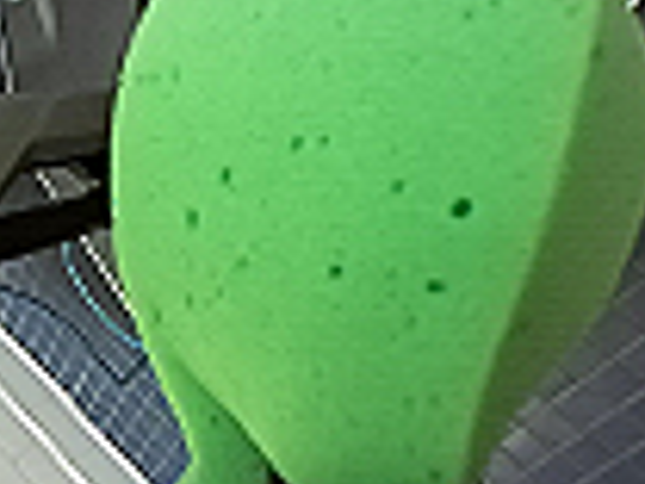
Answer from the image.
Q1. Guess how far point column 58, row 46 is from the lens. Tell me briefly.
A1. 23 inches or so.

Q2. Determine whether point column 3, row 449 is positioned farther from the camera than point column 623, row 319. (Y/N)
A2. Y.

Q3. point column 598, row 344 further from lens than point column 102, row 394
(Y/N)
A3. N.

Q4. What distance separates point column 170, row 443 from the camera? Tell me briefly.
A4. Estimated at 43 inches.

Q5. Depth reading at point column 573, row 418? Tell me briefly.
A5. That's 31 inches.

